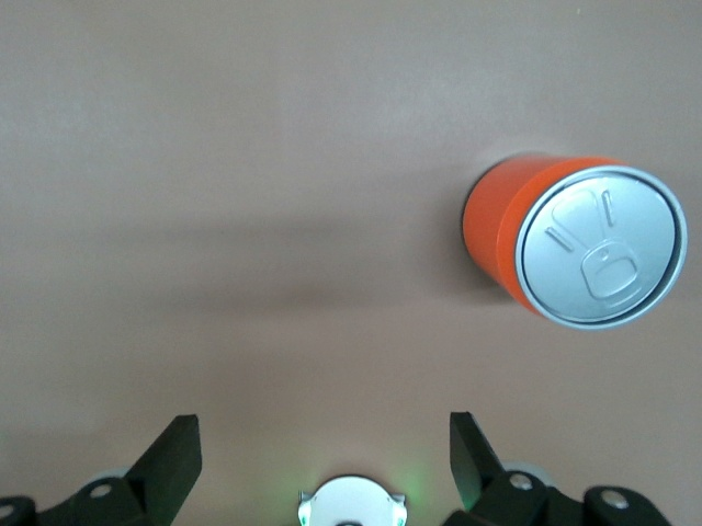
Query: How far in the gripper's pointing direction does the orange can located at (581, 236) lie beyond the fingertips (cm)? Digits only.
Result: 25.3
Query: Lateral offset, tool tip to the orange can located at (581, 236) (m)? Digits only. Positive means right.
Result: +0.235
